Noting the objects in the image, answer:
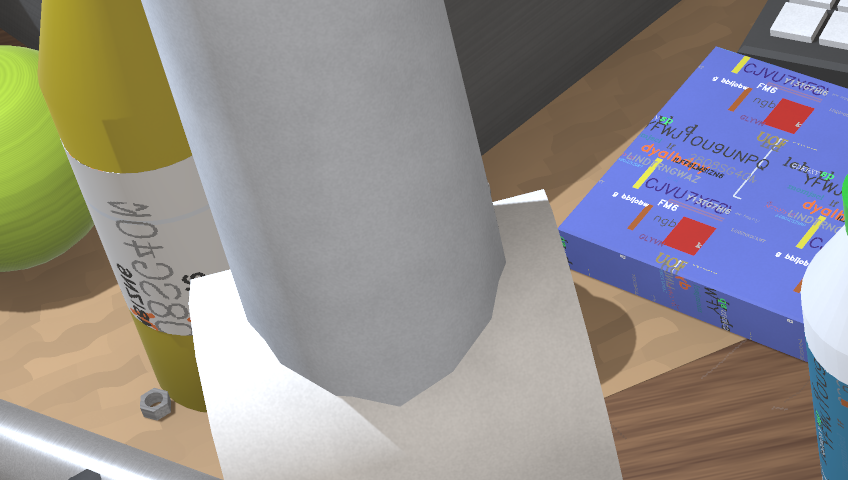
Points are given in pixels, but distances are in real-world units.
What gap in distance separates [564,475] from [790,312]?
210mm

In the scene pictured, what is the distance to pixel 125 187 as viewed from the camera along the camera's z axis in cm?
76.4

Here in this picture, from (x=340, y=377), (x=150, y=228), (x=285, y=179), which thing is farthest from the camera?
(x=150, y=228)

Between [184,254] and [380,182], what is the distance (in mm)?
235

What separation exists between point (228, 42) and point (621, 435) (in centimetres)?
30.5

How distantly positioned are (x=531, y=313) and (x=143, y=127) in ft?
0.628

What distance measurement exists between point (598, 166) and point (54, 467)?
227 millimetres

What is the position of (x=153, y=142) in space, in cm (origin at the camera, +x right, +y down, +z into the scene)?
(-8.3, -3.0, 75.0)

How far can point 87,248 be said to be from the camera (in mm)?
910

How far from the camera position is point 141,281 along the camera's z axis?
0.798 metres

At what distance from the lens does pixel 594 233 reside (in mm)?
836

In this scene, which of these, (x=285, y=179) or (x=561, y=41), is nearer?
(x=285, y=179)

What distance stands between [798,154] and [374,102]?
0.329m

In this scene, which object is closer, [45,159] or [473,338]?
[473,338]

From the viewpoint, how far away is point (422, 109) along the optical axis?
557 mm

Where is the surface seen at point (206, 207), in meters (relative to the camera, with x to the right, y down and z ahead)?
(-0.069, -0.010, 0.774)

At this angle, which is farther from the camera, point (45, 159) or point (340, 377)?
point (45, 159)

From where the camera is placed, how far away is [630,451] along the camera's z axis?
793 mm

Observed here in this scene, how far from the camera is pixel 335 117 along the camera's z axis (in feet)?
1.788

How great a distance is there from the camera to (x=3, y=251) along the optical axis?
871mm

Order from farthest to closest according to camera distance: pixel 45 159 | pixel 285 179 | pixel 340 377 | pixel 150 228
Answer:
pixel 45 159, pixel 150 228, pixel 340 377, pixel 285 179

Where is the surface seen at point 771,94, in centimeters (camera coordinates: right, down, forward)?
(12.3, -5.2, 86.8)

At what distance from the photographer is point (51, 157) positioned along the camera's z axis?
0.861 meters
